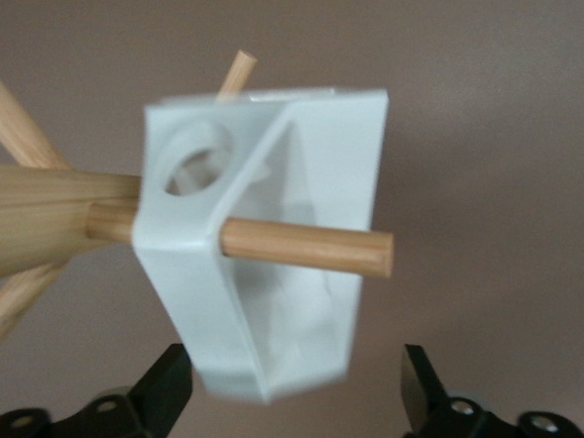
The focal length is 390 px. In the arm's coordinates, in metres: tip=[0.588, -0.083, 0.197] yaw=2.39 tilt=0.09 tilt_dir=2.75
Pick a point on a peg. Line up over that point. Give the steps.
Peg: pixel (308, 249)
Where the gripper would land: (292, 278)
Error right in the picture ~ 0.003 m
Error up in the picture ~ 0.061 m
Picture right, in the arm's axes = (cos(yaw), sin(yaw)) = (cos(2.39), sin(2.39)) = (-0.731, 0.683)
Picture up, in the arm's axes = (-sin(yaw), cos(yaw)) = (-0.683, -0.731)
Move = error right * picture right + error up * picture up = 0.003 * (-0.731, 0.683) + 0.061 * (-0.683, -0.731) = (-0.044, -0.043) m
Goal = tip + move = (0.588, -0.083) + (-0.044, -0.043) = (0.544, -0.126) m
Distance to move = sqrt((-0.044)**2 + (-0.043)**2) = 0.062 m
Lined up before moving (within 0.02 m)? 0.062 >= 0.02, so no
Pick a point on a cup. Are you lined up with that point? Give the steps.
Cup: pixel (188, 271)
Where the gripper would land: (292, 278)
Error right in the picture ~ -0.025 m
Error up in the picture ~ 0.056 m
Picture right, in the arm's axes = (cos(yaw), sin(yaw)) = (cos(2.39), sin(2.39)) = (-0.731, 0.683)
Picture up, in the arm's axes = (-sin(yaw), cos(yaw)) = (-0.683, -0.731)
Move = error right * picture right + error up * picture up = -0.025 * (-0.731, 0.683) + 0.056 * (-0.683, -0.731) = (-0.020, -0.058) m
Goal = tip + move = (0.588, -0.083) + (-0.020, -0.058) = (0.568, -0.141) m
Distance to move = sqrt((-0.020)**2 + (-0.058)**2) = 0.061 m
Lined up (within 0.02 m)? 0.061 >= 0.02, so no
